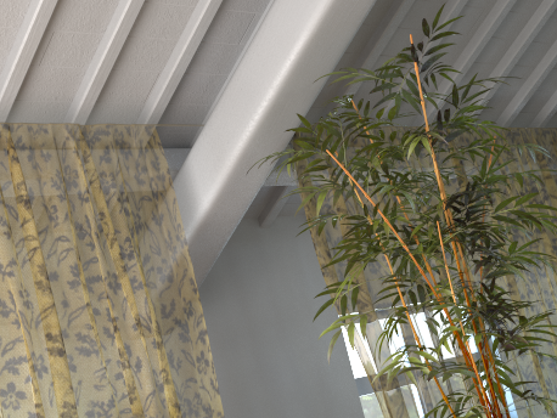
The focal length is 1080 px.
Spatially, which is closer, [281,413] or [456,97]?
[456,97]

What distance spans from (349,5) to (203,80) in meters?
1.10

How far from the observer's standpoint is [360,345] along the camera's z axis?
40.9 feet

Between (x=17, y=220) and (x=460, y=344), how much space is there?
6.95 metres

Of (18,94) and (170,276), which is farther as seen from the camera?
(170,276)

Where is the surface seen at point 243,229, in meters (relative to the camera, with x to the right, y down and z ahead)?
(-0.22, 0.12, 6.75)

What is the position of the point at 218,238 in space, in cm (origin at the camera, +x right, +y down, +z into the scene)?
(-31, 15, 567)

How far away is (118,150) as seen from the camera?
10549 mm

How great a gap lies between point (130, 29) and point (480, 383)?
225 centimetres

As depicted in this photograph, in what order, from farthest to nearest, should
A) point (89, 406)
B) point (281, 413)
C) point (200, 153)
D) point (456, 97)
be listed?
point (89, 406), point (281, 413), point (200, 153), point (456, 97)

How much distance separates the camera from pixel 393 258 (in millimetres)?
4723

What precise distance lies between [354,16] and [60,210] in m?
6.41

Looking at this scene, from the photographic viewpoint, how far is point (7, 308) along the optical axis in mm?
10545

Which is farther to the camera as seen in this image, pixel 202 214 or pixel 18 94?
pixel 202 214

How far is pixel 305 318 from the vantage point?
6838 mm

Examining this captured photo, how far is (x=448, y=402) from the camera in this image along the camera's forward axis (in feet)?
15.3

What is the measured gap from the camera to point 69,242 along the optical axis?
10.6m

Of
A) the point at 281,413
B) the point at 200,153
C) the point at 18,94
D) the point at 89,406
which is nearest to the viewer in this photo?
the point at 18,94

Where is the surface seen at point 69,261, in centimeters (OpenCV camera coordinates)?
(-203, 51, 1058)

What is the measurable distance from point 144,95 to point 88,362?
5346 mm

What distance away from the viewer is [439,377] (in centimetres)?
977

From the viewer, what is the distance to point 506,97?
7.34 m

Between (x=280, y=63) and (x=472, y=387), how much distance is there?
1.71m
